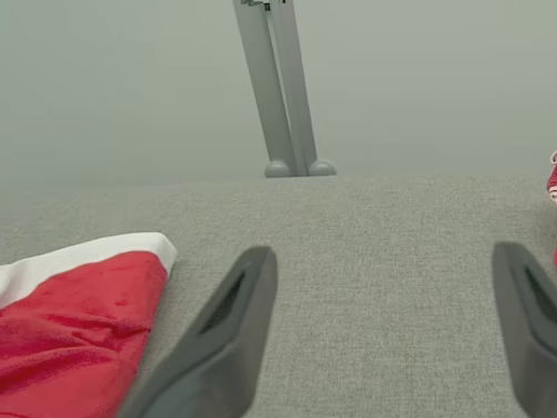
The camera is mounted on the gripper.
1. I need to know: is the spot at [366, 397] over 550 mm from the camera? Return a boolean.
false
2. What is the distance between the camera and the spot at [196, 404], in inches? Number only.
3.0
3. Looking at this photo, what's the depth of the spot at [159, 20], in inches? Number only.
30.0
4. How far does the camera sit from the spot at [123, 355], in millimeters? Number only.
308
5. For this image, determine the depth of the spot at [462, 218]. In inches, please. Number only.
15.7
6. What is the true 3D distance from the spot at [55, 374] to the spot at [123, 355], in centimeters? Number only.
3.3
